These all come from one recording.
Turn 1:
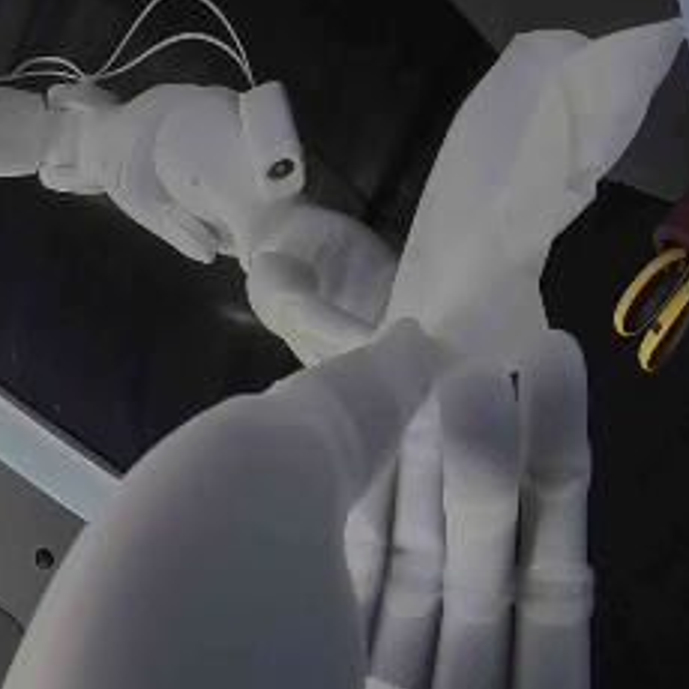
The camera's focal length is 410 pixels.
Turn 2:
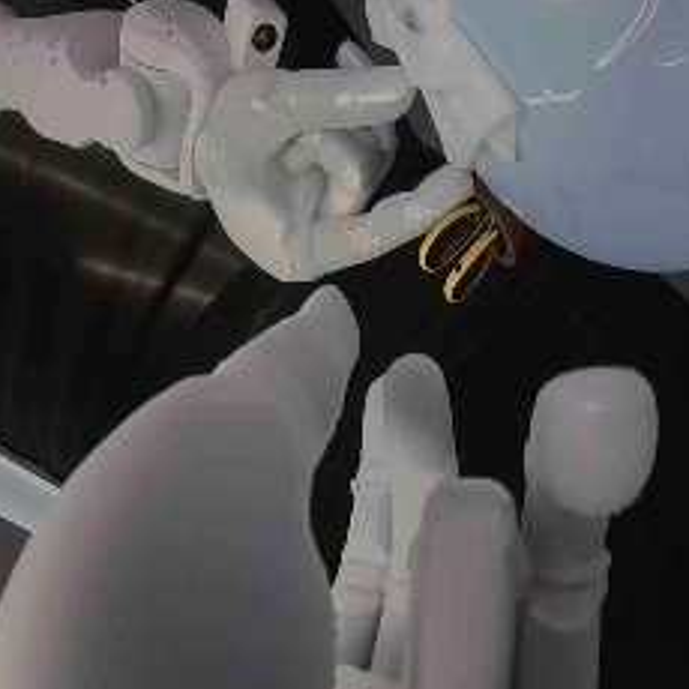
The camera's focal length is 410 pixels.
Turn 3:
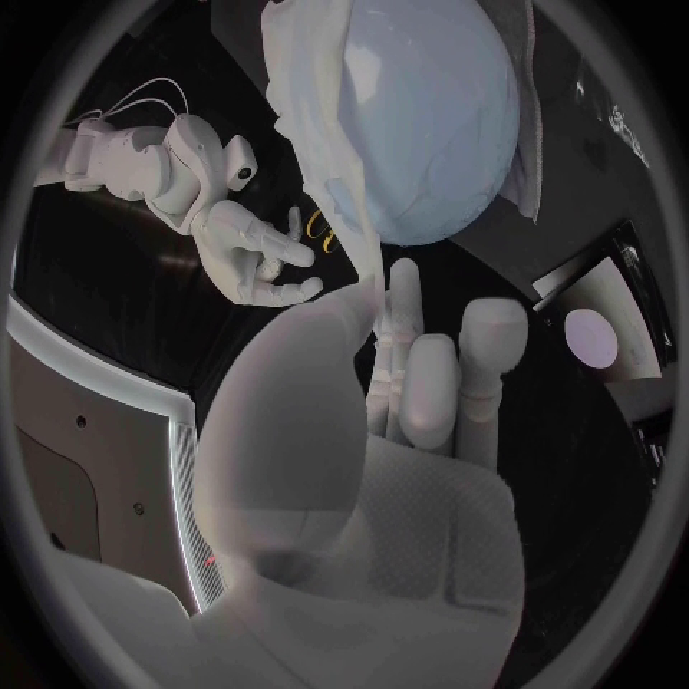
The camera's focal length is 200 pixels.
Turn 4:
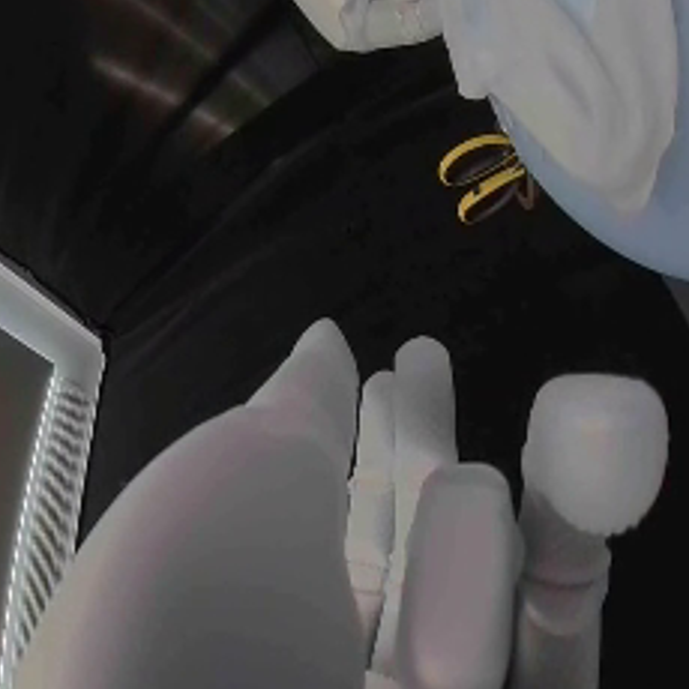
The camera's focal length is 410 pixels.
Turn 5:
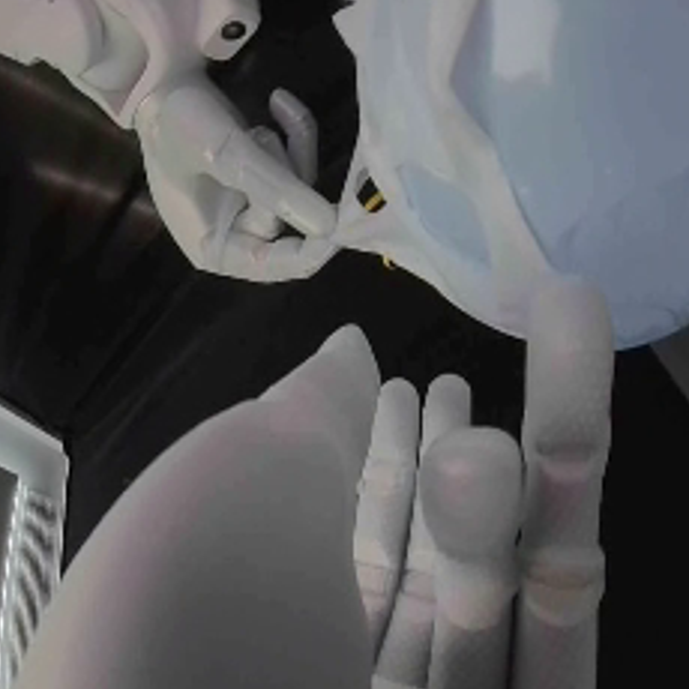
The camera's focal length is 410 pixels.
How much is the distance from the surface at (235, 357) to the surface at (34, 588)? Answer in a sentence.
A straight line from the surface at (235, 357) to the surface at (34, 588) would be 1.03 m long.
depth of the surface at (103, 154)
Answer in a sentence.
The distance between the lens and the surface at (103, 154) is 1.03 m.
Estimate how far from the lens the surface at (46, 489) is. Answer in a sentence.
The distance between the lens and the surface at (46, 489) is 1.31 m.
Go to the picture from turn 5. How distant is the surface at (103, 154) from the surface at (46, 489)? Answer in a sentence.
distance from the surface at (46, 489) to the surface at (103, 154) is roughly 1.09 m
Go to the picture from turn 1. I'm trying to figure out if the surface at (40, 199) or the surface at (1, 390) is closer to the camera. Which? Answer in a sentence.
Depth-wise, of the surface at (40, 199) and the surface at (1, 390), the nearer is the surface at (40, 199).
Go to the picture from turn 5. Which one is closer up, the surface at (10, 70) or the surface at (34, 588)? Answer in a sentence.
Depth-wise, of the surface at (10, 70) and the surface at (34, 588), the nearer is the surface at (10, 70).
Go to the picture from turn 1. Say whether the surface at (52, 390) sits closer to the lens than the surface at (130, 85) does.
No.
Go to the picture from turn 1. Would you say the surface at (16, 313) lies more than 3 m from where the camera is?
No.
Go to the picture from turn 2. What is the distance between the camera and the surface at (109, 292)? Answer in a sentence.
The surface at (109, 292) appears at a camera distance of 1.16 m.
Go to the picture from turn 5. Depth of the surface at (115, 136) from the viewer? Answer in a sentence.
The image puts the surface at (115, 136) at a depth of 1.01 m.
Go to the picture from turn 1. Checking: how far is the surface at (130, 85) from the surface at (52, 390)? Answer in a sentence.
The 3D distance between the surface at (130, 85) and the surface at (52, 390) comes to 0.98 m.
